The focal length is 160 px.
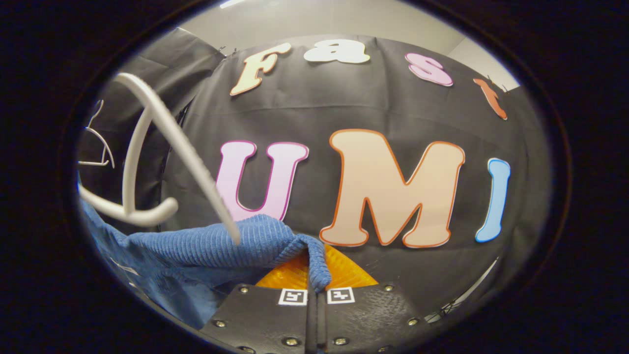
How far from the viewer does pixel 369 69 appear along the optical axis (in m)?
0.36

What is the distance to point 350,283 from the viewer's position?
7.5 cm

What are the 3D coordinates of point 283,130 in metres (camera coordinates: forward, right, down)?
(0.413, -0.090, -0.161)

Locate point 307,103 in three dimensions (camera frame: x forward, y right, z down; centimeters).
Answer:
(40.3, -2.3, -25.6)

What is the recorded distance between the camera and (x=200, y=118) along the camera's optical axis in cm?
50.9

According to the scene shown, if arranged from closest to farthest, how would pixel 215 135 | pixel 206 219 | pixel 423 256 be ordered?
pixel 423 256 < pixel 206 219 < pixel 215 135

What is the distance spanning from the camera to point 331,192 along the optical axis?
35.5 cm

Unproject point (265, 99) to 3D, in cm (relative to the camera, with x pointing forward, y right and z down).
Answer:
(45.1, -17.5, -32.0)

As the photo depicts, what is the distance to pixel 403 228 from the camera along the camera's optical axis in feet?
1.00

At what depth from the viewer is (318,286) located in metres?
0.07

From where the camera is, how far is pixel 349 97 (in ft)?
1.21

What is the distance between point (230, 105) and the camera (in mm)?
490

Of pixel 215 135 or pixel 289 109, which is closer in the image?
pixel 289 109

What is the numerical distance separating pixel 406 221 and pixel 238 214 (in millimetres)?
437

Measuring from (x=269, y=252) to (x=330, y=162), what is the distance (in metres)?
0.29

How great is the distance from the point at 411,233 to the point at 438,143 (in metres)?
0.26

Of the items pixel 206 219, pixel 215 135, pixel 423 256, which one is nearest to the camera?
pixel 423 256

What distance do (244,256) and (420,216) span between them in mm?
358

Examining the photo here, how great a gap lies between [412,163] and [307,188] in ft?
0.84

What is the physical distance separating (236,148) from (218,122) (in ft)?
0.66

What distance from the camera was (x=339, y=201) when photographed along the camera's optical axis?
345 millimetres

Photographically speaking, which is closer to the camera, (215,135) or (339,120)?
(339,120)

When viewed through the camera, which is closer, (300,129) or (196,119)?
(300,129)
